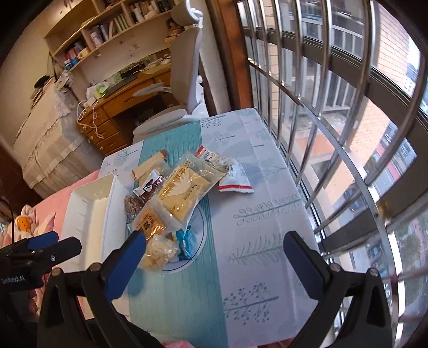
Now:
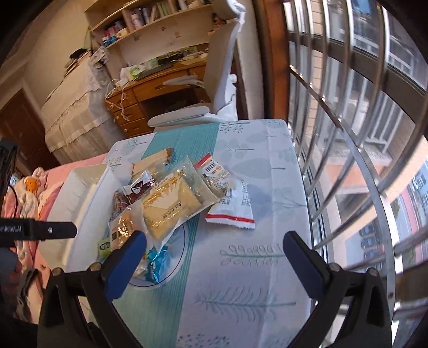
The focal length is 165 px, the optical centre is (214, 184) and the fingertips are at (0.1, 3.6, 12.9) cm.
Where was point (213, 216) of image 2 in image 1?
[223, 187]
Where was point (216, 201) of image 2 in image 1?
[222, 176]
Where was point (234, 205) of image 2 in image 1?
[236, 176]
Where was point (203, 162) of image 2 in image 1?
[199, 152]
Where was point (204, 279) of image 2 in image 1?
[228, 241]
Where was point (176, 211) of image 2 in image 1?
[194, 191]
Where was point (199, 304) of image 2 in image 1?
[231, 263]
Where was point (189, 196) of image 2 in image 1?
[200, 179]
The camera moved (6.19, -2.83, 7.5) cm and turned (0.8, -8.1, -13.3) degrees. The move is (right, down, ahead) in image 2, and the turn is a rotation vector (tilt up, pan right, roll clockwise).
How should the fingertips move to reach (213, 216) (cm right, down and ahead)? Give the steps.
In image 1: (223, 187)
Lens distortion: small
Without the rotation = (223, 187) rotated by (-0.8, 8.1, 13.3) degrees = (245, 194)
Disparity in x = 245 − 213 = 32 px
Pixels from centre = 245 − 214 = 31 px
Depth = (focal length × move right − pixels from centre × move ahead) ÷ disparity = (165 × 6.19 − 31 × 7.5) ÷ 32 = (1021.35 − 232.5) ÷ 32 = 788.85 ÷ 32 = 24.7 cm
Right of the camera = (x − centre x) × depth ÷ focal length = (213 − 214) × 24.7 ÷ 165 = -0.1 cm
Down from the camera = (y − centre y) × depth ÷ focal length = (216 − 184) × 24.7 ÷ 165 = 4.8 cm
From the fingertips = (right, down, depth) − fingertips = (-0.1, 4.8, 24.7) − (0.1, 3.6, 12.9) = (-0.2, 1.2, 11.8) cm
Between the fingers? no
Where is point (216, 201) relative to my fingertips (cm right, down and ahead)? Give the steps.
In image 1: (222, 176)
Lens distortion: small
Without the rotation = (222, 176) rotated by (-0.8, 8.1, 13.3) degrees = (247, 183)
Disparity in x = 247 − 216 = 31 px
Pixels from centre = 247 − 214 = 33 px
Depth = (focal length × move right − pixels from centre × move ahead) ÷ disparity = (165 × 6.19 − 33 × 7.5) ÷ 31 = (1021.35 − 247.5) ÷ 31 = 773.85 ÷ 31 = 25.0 cm
Right of the camera = (x − centre x) × depth ÷ focal length = (216 − 214) × 25.0 ÷ 165 = 0.3 cm
Down from the camera = (y − centre y) × depth ÷ focal length = (201 − 184) × 25.0 ÷ 165 = 2.6 cm
From the fingertips = (right, down, depth) − fingertips = (0.3, 2.6, 25.0) − (0.1, 3.6, 12.9) = (0.2, -1.0, 12.1) cm
Between the fingers? no
